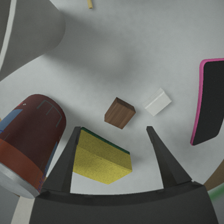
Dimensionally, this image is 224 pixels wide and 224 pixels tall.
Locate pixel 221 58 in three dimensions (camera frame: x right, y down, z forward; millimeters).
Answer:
(153, -73, 107)

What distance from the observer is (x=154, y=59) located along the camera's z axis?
121 mm

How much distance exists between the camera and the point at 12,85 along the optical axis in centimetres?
12.8

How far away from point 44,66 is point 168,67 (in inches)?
5.75

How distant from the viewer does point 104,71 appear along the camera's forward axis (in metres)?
0.128

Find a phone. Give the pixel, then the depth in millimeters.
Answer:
[212,98], 137 millimeters

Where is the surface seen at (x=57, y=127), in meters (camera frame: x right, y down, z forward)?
(-0.062, 0.018, 0.126)

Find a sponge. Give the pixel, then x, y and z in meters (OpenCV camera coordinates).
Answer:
(100, 158), at (-0.014, 0.060, 0.145)

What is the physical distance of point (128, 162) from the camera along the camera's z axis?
0.172 meters

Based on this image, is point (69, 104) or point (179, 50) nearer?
point (179, 50)

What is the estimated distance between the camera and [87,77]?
13.1 cm

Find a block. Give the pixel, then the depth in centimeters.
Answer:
[119, 113], 13.8 centimeters

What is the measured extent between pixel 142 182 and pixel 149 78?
259 millimetres

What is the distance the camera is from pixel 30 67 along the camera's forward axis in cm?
11.9

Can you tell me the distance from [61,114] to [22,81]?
74 millimetres

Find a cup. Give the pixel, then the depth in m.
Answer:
[19, 41], 0.036 m

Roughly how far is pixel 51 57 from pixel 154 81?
0.405 feet

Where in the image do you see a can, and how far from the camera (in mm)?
[23,145], 74 mm

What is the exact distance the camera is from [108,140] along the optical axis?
182 mm

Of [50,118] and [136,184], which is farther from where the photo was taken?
[136,184]

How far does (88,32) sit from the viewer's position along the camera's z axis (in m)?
0.105

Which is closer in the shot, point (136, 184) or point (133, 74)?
point (133, 74)
